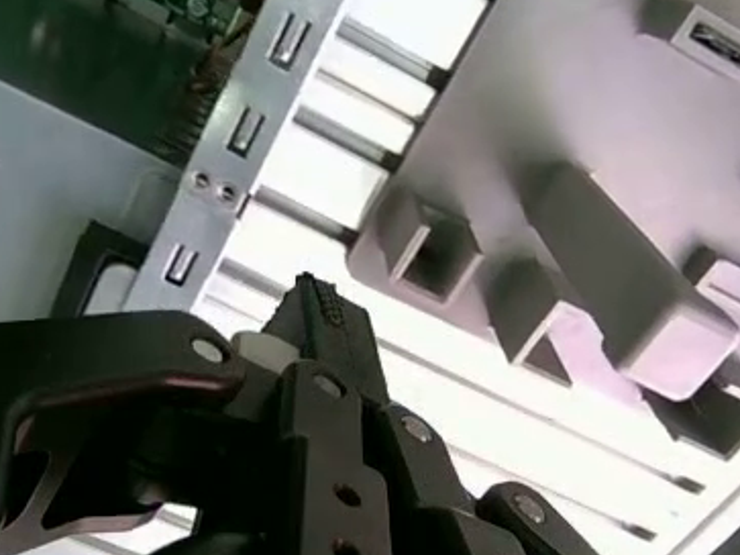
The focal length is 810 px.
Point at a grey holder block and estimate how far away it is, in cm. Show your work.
Location: (667, 335)
Opposite edges: (592, 314), (657, 250)
Size in the image = sqrt((657 - 592)^2 + (314 - 250)^2) = 91 px
Actual size: about 2.9 cm
Distance from the camera = focal length * actual size / size in the image = 810 * 2.9 / 91 = 25.8 cm
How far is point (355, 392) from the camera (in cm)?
12.6
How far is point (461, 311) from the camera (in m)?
0.39
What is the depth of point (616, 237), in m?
0.29
